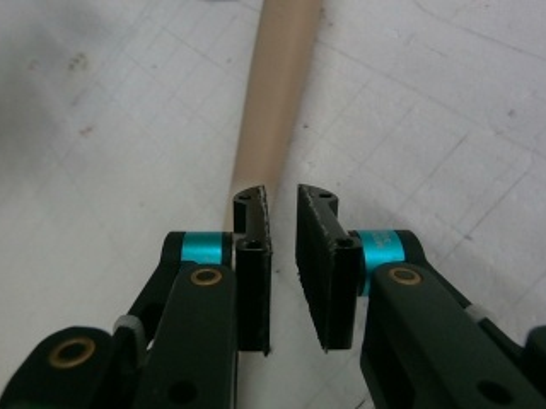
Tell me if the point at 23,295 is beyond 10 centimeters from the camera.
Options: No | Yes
Yes
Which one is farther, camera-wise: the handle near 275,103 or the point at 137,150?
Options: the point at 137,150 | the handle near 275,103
the point at 137,150
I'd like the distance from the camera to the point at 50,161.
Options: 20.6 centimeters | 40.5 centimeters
20.6 centimeters
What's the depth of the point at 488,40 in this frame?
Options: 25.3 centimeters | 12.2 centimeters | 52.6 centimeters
12.2 centimeters
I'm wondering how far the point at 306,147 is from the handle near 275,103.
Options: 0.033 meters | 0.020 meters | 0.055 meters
0.020 meters
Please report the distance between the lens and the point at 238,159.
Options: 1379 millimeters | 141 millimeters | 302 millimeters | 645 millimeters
141 millimeters
